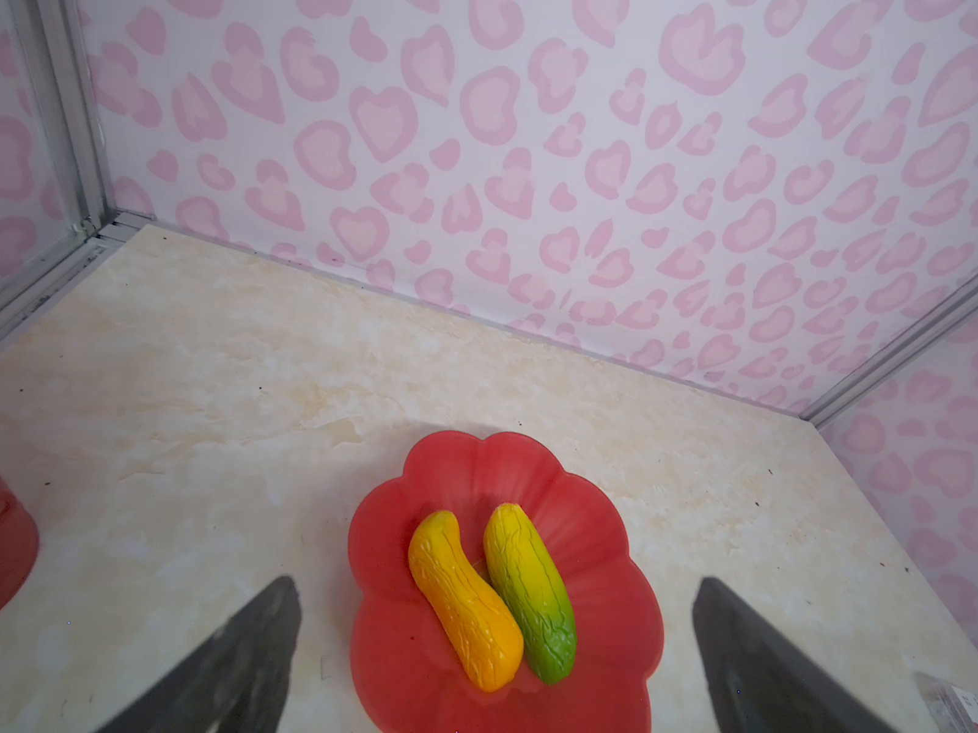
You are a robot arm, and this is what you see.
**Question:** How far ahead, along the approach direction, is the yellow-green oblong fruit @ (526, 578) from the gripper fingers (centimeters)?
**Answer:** Around 15.2cm to go.

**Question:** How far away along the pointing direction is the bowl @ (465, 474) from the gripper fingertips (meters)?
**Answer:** Approximately 0.239m.

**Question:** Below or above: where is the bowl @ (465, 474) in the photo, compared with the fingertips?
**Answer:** In the photo, the bowl @ (465, 474) is above the fingertips.

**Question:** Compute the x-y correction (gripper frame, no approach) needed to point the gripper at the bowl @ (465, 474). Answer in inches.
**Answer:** Move the gripper 0.9in to the left and 6.6in down.

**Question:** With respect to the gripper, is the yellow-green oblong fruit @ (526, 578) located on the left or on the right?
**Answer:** Right for the yellow-green oblong fruit @ (526, 578).

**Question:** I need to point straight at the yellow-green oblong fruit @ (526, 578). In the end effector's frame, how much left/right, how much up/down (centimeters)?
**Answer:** Move 2.8cm to the right and 19.0cm down.

